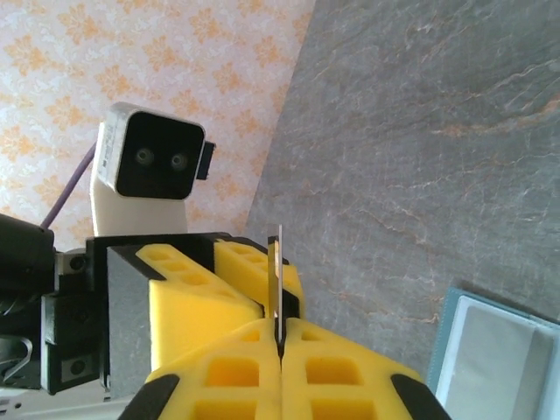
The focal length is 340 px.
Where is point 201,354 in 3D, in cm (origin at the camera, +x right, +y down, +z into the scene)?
(-1.7, 3.0, 7.0)

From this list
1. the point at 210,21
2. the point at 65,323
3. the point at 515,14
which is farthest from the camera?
the point at 210,21

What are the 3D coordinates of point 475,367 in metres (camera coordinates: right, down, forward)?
(0.136, 0.114, 0.240)

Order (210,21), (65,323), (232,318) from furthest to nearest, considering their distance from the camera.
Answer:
1. (210,21)
2. (65,323)
3. (232,318)

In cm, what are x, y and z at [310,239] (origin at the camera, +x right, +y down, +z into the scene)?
(3.7, 4.4, 47.3)

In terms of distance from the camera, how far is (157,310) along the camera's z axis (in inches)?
4.33

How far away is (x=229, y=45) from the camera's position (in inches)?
24.61

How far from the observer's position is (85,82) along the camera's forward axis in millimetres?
565

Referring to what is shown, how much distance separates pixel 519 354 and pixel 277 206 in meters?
0.406

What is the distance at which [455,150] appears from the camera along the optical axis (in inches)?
11.64

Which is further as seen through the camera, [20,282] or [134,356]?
[20,282]

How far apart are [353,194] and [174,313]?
325 millimetres

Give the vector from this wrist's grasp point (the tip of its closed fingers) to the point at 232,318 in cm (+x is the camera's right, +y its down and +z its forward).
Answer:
(-1.7, 0.1, 1.6)

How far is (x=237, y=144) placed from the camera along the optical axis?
69.3 cm

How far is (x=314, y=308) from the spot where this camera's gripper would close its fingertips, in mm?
359

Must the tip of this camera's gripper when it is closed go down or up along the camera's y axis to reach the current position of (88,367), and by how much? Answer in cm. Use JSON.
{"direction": "down", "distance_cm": 3.7}

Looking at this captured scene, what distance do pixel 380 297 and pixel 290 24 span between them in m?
0.541

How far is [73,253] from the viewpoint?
15.4 cm

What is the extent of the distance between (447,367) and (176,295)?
23.7 cm

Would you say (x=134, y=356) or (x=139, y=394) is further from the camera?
(x=134, y=356)

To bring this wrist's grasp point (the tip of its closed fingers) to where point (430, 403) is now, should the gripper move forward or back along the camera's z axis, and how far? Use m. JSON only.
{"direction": "back", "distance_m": 0.039}

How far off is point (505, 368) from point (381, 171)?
0.695 feet

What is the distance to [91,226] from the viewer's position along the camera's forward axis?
63.4 cm

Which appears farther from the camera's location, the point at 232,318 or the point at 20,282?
the point at 20,282

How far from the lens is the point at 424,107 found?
33.3cm

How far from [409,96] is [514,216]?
0.169 meters

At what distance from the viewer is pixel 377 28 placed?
1.381 feet
